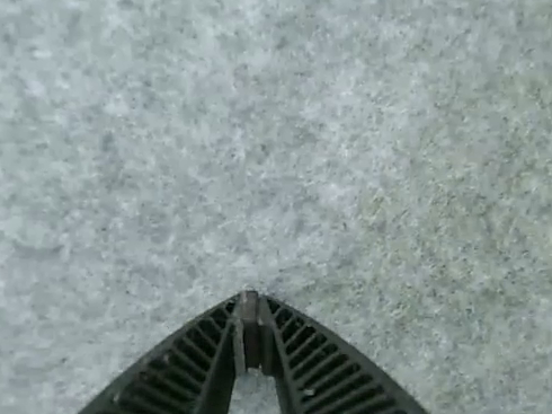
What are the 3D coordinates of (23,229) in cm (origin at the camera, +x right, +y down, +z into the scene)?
(-5.8, 0.5, 11.9)

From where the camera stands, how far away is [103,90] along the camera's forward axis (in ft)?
0.394

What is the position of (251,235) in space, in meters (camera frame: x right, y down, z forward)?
(-0.006, 0.007, 0.128)

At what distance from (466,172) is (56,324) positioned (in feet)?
0.362

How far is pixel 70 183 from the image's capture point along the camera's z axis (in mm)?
120

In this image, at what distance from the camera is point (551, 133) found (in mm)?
140

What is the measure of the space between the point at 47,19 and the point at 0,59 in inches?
0.54

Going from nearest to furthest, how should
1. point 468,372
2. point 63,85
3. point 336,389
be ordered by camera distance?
1. point 336,389
2. point 63,85
3. point 468,372

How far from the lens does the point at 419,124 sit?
5.26 inches

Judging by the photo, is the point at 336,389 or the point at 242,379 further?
the point at 242,379

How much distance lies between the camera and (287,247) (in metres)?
0.130

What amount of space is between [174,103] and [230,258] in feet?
0.131

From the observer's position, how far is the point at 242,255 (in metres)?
0.128

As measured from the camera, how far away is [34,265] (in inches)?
4.74

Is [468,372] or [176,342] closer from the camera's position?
[176,342]

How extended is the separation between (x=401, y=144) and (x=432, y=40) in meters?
0.028

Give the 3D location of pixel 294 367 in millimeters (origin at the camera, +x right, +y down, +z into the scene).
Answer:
(4, 32, 103)

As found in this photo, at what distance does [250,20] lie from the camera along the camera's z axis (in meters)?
0.125

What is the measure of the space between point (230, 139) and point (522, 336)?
98mm

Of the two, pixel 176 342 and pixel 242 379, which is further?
pixel 242 379

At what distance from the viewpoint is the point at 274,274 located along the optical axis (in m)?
0.130

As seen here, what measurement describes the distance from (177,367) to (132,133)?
0.055 metres

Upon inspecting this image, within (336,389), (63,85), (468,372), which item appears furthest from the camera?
(468,372)
